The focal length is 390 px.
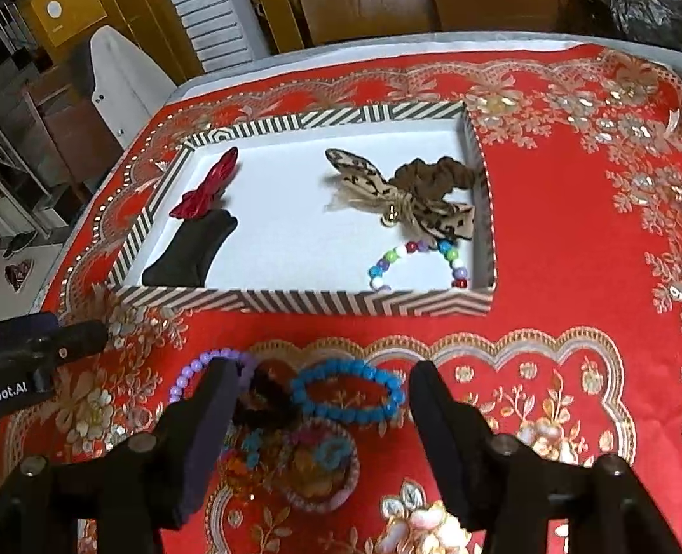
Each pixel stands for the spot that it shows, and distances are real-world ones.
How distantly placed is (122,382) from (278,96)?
0.434 meters

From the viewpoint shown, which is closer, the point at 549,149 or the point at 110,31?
the point at 549,149

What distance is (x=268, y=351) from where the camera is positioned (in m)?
0.283

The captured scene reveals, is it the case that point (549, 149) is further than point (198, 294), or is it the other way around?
point (549, 149)

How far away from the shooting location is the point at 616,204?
0.286 meters

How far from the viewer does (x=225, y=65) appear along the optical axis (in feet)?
3.612

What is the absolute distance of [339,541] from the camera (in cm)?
19.4

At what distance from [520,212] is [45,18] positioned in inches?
57.68

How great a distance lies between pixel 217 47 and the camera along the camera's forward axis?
1.046 meters

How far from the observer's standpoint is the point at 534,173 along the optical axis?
1.073 ft

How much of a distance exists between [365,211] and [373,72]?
11.43 inches

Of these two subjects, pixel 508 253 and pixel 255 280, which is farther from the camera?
pixel 255 280

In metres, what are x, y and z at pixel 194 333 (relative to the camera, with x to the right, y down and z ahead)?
(-0.121, 0.047, 0.305)

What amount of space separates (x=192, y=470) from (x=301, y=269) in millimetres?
248

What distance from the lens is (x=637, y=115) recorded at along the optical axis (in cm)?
34.8

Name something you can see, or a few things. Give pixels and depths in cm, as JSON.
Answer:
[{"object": "red tablecloth", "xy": [578, 240], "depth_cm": 27.7}]

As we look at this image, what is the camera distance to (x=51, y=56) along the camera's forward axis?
919 millimetres

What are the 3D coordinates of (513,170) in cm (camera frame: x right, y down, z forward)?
(16.5, -10.0, 33.5)
